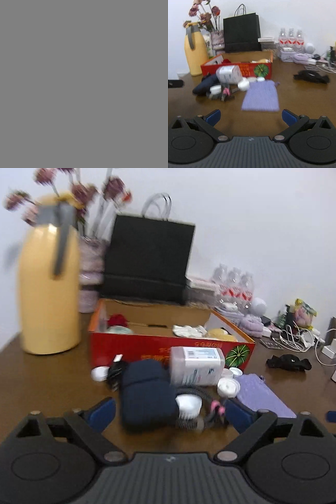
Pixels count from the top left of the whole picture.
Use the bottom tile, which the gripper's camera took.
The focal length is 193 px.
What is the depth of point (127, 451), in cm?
19.8
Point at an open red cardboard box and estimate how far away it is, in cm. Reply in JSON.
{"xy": [130, 346], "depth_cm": 32.3}
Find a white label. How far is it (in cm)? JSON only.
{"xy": [197, 366], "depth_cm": 28.5}
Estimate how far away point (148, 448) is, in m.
0.207
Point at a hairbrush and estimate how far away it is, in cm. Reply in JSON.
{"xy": [192, 420], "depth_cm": 24.1}
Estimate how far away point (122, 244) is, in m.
0.489
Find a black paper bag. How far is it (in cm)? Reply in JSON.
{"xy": [148, 261], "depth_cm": 52.8}
